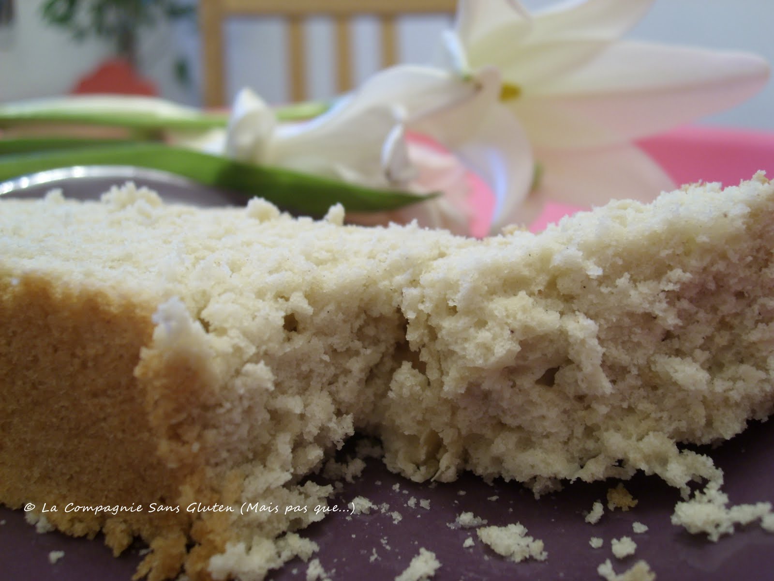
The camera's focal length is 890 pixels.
What's the depth to the lily petal near column 344, row 145?
=> Approx. 27.4 cm
Where along the depth axis is the white lily flower near column 387, row 146, counting from the camera?
=> Approx. 25.5 cm
